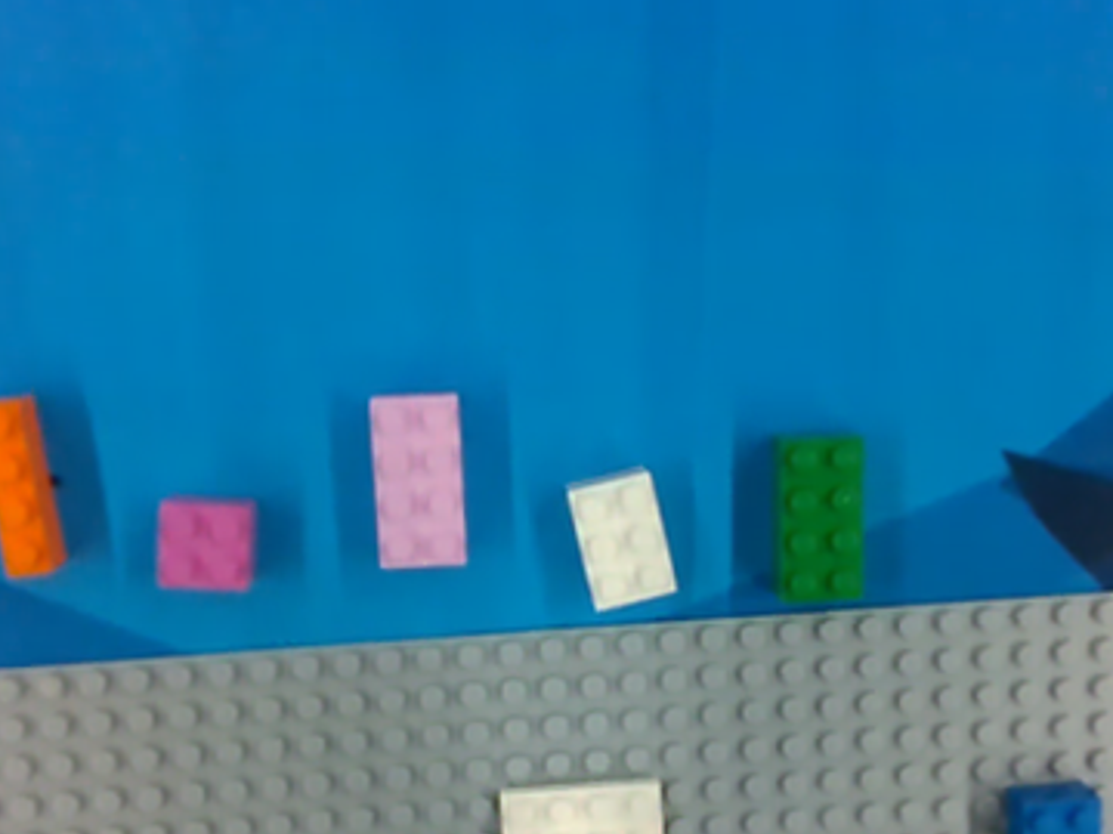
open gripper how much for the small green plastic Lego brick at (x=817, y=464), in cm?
1.6
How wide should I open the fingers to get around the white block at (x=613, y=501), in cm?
1.5
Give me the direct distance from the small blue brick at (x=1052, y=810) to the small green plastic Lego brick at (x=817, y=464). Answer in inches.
3.4
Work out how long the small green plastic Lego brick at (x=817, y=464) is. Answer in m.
0.031
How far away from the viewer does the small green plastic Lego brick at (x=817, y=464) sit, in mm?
265
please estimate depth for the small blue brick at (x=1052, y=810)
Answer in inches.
11.1
